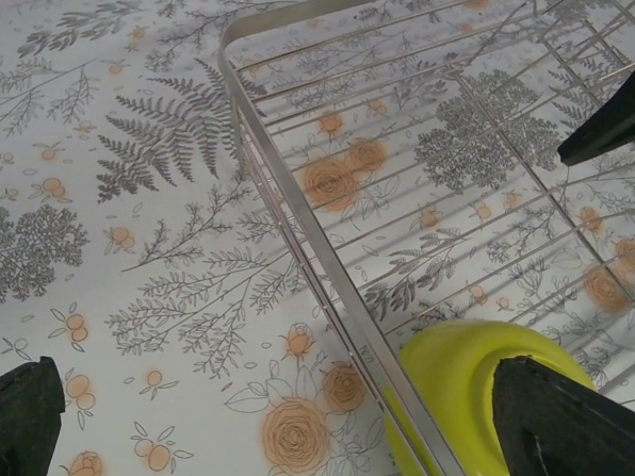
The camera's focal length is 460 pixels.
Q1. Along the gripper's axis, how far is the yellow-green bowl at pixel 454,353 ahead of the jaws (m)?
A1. 0.111 metres

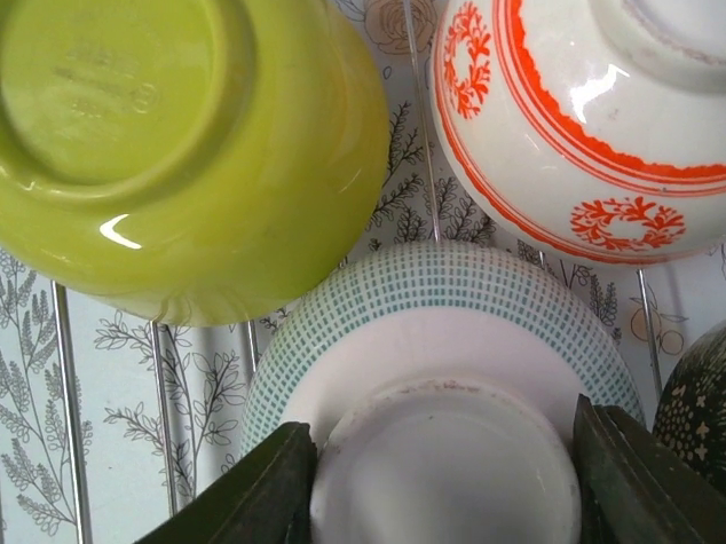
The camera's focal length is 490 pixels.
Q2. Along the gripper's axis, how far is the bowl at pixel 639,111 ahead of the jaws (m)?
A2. 0.035 metres

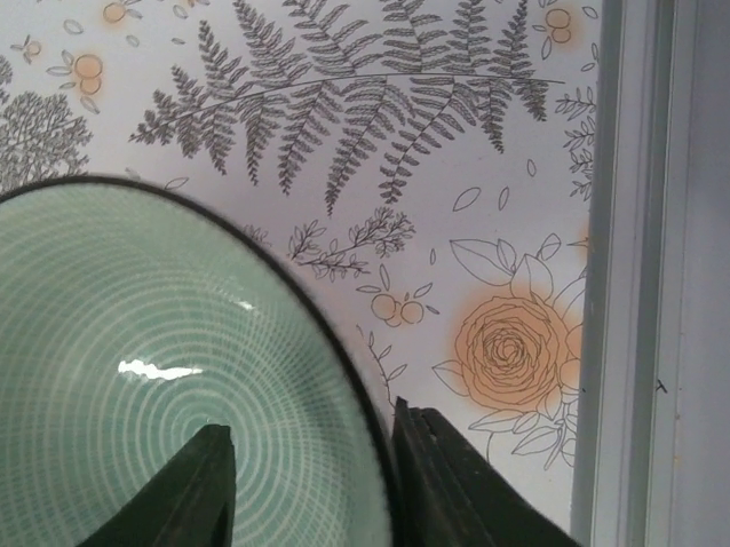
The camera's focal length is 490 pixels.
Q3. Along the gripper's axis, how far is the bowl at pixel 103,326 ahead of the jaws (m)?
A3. 0.034 metres

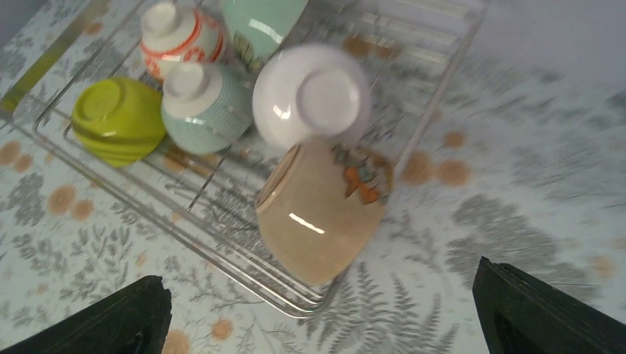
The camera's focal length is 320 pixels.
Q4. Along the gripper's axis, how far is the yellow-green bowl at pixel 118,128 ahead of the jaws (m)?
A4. 0.255 metres

